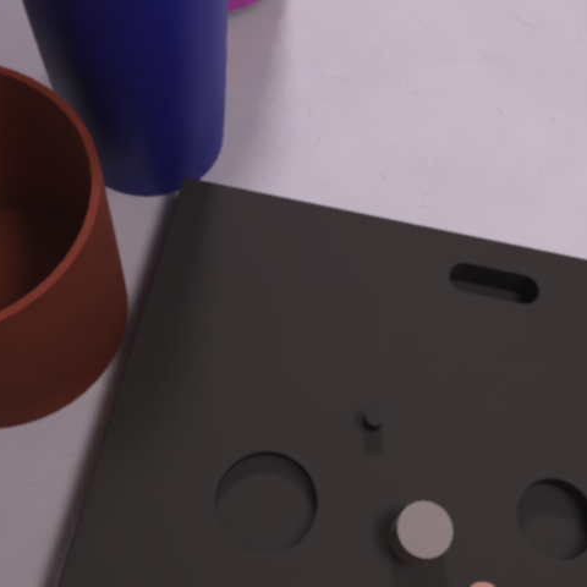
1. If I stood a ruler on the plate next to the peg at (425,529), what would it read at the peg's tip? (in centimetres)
1.3 cm
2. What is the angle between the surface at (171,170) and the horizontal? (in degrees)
87 deg
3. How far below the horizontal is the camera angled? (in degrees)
64 deg
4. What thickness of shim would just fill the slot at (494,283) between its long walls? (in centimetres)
1.1 cm
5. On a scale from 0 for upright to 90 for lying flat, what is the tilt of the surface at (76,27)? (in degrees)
0 deg
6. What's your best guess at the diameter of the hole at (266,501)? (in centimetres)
3.1 cm
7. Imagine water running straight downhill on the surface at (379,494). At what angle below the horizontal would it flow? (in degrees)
0 deg
